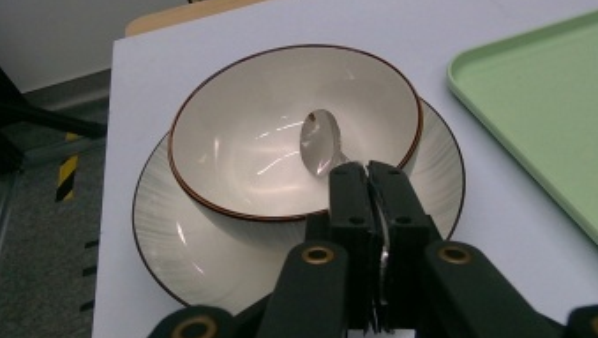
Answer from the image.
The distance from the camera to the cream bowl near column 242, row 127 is 21.7 cm.
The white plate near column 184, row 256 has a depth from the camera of 20.0 cm.
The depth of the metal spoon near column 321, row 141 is 20.4 cm.
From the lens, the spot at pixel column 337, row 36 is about 34.9 cm away.
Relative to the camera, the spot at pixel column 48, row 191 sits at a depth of 115.6 cm.
